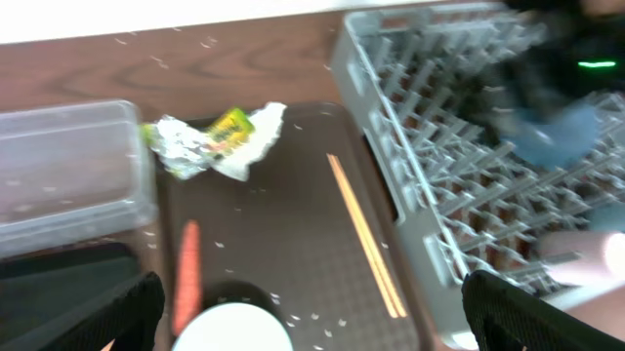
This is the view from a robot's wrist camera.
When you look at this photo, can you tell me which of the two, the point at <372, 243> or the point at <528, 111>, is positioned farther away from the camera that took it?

point at <372, 243>

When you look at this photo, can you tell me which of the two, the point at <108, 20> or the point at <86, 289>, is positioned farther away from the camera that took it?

point at <108, 20>

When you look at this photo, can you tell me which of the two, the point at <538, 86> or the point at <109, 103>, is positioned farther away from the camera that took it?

point at <109, 103>

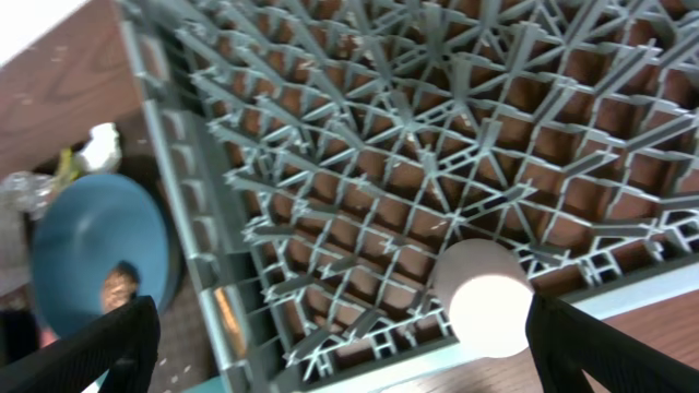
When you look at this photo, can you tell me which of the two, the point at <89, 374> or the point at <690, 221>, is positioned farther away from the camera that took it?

point at <690, 221>

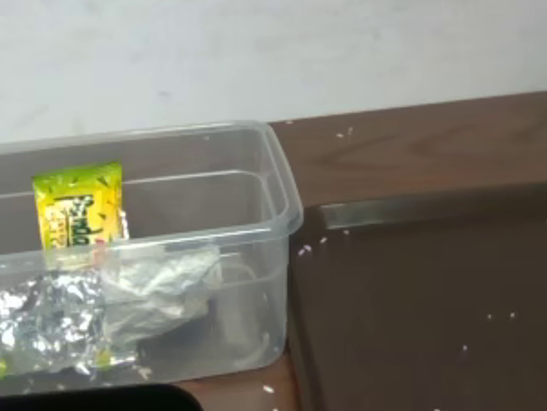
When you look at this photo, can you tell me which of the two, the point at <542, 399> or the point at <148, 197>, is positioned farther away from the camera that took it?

point at <148, 197>

